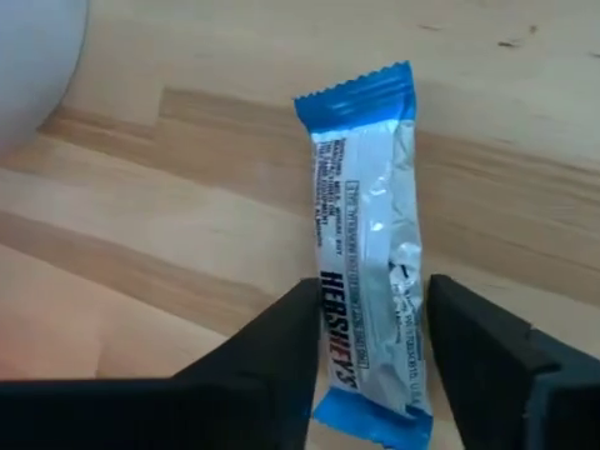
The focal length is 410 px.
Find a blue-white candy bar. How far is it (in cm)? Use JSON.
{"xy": [363, 250], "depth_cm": 9.3}
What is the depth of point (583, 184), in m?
0.10
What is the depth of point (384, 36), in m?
0.11
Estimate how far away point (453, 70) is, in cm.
10.4
